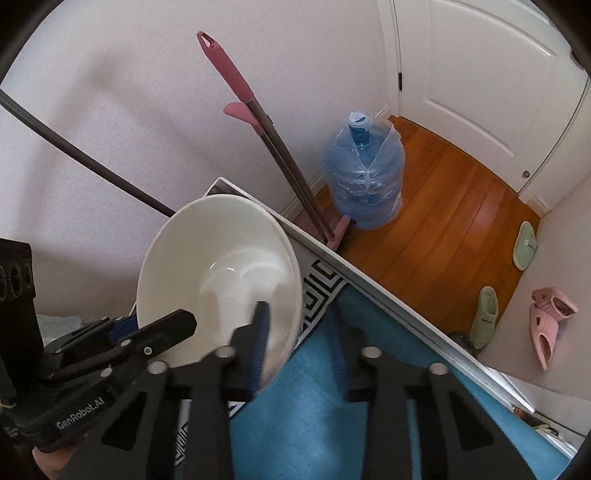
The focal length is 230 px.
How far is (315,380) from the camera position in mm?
123

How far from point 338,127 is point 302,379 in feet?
3.005

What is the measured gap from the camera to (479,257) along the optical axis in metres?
0.721

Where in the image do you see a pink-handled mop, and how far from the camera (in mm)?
(259, 111), 259 mm

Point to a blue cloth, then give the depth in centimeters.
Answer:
(332, 425), 11.0 centimeters

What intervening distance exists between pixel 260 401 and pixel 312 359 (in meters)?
0.052

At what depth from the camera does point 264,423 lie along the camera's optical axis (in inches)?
4.93

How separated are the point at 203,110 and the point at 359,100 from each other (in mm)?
674

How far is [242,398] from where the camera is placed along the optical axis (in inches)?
2.45

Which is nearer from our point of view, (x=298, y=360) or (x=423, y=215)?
(x=298, y=360)

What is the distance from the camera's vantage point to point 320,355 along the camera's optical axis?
126mm

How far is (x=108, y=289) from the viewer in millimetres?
506

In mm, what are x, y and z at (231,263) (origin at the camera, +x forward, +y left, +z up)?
(148, 43, -8)

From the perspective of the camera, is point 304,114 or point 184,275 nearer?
point 184,275

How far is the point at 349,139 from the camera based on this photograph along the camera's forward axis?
0.613m

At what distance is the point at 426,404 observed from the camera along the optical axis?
0.056 metres

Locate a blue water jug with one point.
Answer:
(364, 177)

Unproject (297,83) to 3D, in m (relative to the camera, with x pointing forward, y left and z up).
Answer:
(0.550, -0.007, 0.505)

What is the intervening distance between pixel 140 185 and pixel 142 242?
0.573 ft

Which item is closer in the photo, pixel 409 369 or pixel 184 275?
pixel 409 369
